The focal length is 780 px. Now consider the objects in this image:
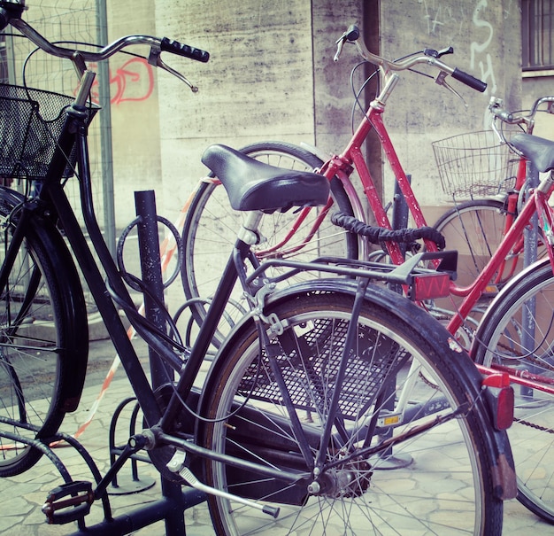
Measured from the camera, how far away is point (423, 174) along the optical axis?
17.7ft

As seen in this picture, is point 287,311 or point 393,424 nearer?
point 287,311

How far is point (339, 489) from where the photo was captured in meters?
2.06

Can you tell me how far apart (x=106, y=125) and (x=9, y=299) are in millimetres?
3261

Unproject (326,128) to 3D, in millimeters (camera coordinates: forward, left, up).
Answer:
(4855, -306, 870)

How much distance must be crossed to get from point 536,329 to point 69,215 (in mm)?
2764

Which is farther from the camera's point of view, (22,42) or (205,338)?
(22,42)

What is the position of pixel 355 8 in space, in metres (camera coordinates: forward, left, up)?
(4.88, -0.49, 1.62)

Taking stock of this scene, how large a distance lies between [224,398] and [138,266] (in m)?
5.84

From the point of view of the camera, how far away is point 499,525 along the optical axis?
1854 millimetres

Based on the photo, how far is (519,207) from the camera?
4.07 metres

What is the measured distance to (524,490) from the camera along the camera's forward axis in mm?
2951

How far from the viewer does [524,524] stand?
2924 millimetres

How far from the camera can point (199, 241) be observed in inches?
208

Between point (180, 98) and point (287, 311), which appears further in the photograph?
point (180, 98)

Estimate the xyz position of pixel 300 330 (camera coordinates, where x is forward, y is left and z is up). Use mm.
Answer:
(2312, -69, -186)

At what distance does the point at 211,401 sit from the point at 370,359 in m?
0.52

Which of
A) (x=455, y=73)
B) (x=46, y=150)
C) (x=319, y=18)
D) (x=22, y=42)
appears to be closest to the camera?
(x=46, y=150)

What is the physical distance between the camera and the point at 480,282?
10.4ft

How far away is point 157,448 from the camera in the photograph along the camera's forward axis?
246 centimetres

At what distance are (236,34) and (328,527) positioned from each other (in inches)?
130

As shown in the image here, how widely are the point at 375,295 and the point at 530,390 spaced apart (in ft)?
7.91

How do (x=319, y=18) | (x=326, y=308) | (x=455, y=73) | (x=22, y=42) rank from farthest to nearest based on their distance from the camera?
(x=22, y=42), (x=319, y=18), (x=455, y=73), (x=326, y=308)
